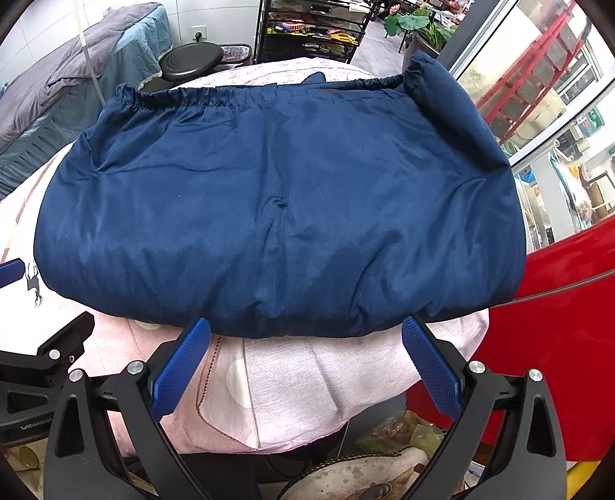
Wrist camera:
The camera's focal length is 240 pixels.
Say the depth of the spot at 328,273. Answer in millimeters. 167 millimeters
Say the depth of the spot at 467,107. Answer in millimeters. 160 millimeters
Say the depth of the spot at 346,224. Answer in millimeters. 169 millimeters
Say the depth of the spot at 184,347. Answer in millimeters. 84 millimeters
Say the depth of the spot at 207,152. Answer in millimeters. 193 millimeters
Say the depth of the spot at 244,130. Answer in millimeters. 204 millimeters
